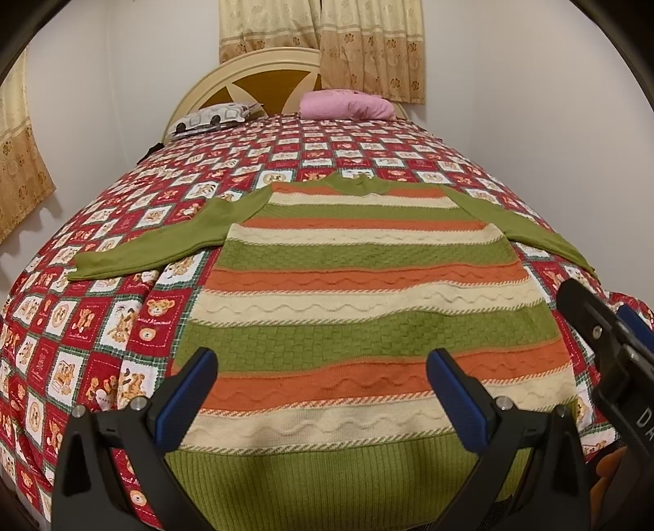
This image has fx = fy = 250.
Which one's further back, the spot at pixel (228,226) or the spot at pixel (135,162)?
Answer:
The spot at pixel (135,162)
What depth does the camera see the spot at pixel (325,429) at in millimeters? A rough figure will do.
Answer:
About 152 millimeters
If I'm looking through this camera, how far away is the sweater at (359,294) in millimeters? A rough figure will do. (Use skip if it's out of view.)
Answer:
About 241 millimeters
